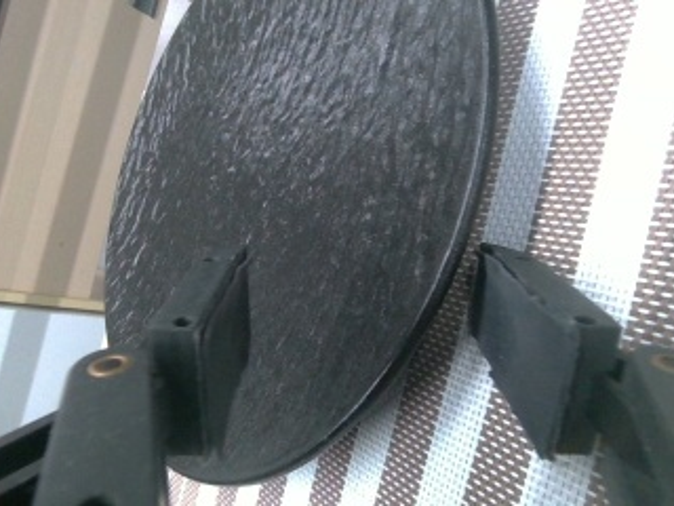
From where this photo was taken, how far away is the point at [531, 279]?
0.079 m
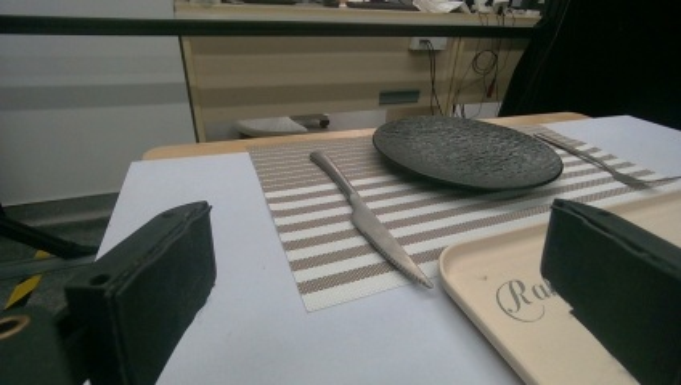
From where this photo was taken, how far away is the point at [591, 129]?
0.547 m
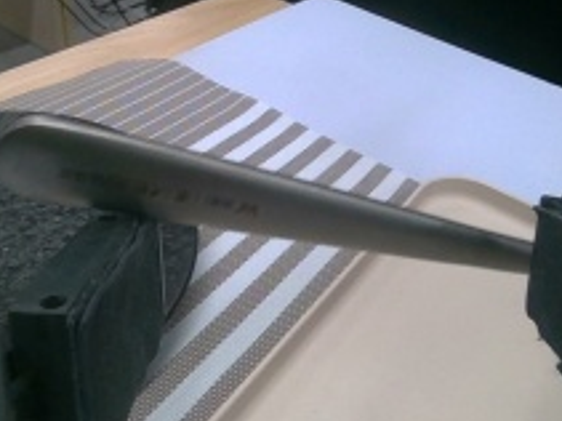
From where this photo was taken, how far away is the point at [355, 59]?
0.498 m
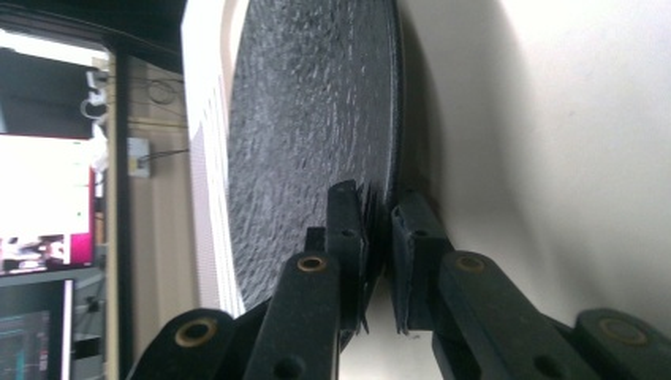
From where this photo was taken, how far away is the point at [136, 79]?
1.542 m
